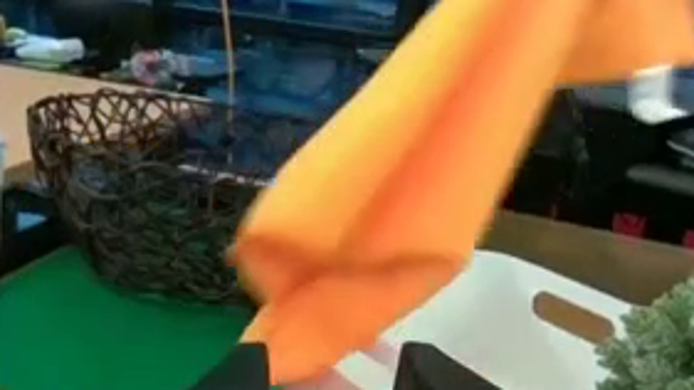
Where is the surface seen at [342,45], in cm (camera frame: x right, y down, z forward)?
(-3.6, -65.2, 359.0)

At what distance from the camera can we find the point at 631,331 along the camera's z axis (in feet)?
1.303

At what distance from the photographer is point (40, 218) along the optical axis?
0.634 meters

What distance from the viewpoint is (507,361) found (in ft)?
1.542

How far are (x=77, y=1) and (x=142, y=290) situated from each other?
2062 mm

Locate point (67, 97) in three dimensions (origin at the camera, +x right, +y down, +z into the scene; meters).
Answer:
(-0.237, -0.083, 0.658)

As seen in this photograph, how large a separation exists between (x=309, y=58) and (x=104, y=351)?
126.37 inches

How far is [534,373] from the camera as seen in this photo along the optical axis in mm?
462

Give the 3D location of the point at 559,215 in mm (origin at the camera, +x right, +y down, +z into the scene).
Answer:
(188, 20, 751)

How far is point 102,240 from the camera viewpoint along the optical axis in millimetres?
537

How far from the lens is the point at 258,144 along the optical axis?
0.783 m

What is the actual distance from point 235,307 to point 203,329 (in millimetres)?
40

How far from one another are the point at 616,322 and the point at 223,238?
0.812ft

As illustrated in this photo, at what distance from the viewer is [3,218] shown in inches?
24.51

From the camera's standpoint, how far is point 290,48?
361.7 cm

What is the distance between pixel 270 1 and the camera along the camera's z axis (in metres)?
3.607
